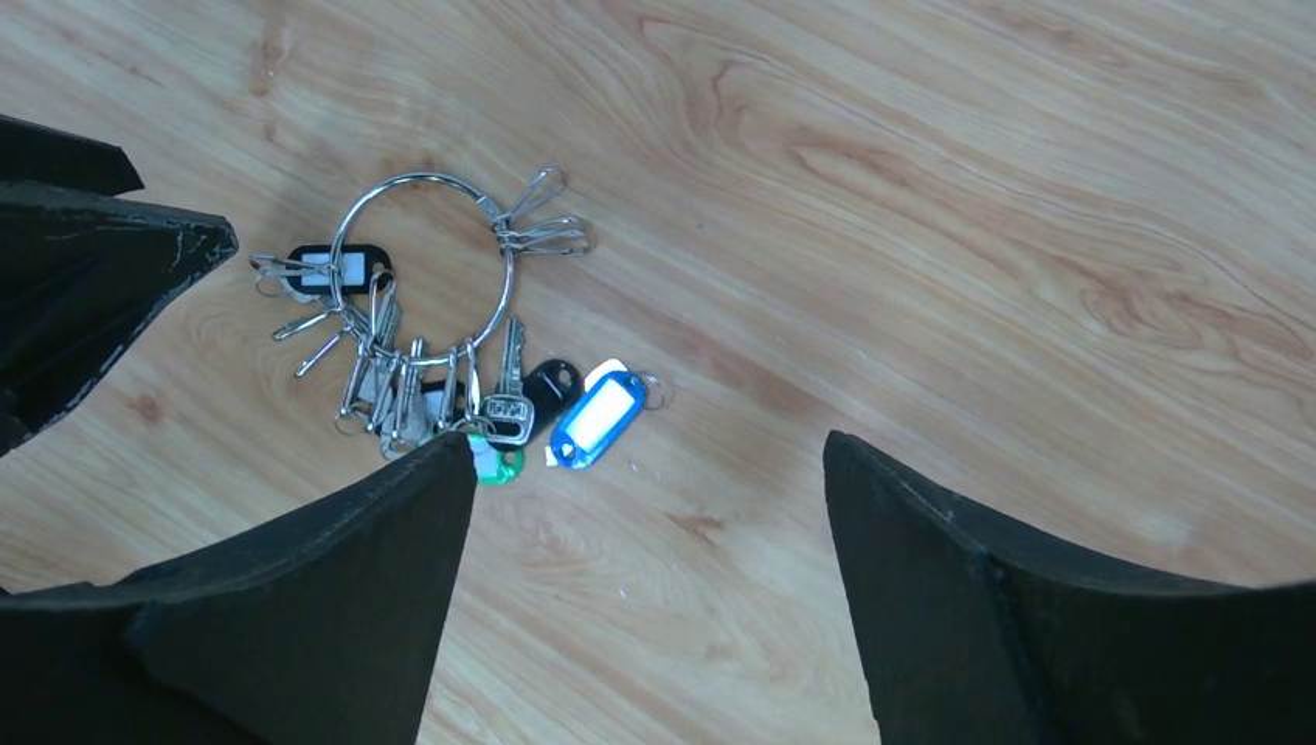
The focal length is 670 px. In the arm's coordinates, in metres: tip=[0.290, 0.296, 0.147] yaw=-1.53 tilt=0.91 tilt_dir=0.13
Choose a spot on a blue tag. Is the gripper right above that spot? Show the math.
Blue tag: at (610, 407)
Going straight down, the gripper lands at: (677, 421)
Offset right in the picture ≈ -0.027 m
Offset up in the picture ≈ 0.006 m
Picture right, in the arm's axes = (cos(yaw), sin(yaw)) = (cos(-1.53), sin(-1.53)) = (0.041, -0.999)
Picture up, in the arm's axes = (-sin(yaw), cos(yaw)) = (0.999, 0.041)
Move = offset right * picture right + offset up * picture up = -0.027 * (0.041, -0.999) + 0.006 * (0.999, 0.041) = (0.005, 0.027) m
New position = tip + move = (0.290, 0.296) + (0.005, 0.027) = (0.295, 0.323) m
Length of the move = sqrt(0.005^2 + 0.027^2) = 0.027 m
Lined up (within 0.02 m)? 0.027 >= 0.02, so no
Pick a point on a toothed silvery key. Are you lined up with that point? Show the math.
Toothed silvery key: at (505, 407)
Going straight down, the gripper lands at: (677, 421)
Offset right in the picture ≈ -0.073 m
Offset up in the picture ≈ 0.006 m
Picture right, in the arm's axes = (cos(yaw), sin(yaw)) = (cos(-1.53), sin(-1.53)) = (0.041, -0.999)
Picture up, in the arm's axes = (-sin(yaw), cos(yaw)) = (0.999, 0.041)
Move = offset right * picture right + offset up * picture up = -0.073 * (0.041, -0.999) + 0.006 * (0.999, 0.041) = (0.003, 0.073) m
New position = tip + move = (0.290, 0.296) + (0.003, 0.073) = (0.293, 0.369) m
Length of the move = sqrt(0.003^2 + 0.073^2) = 0.073 m
Lined up (within 0.02 m)? 0.073 >= 0.02, so no
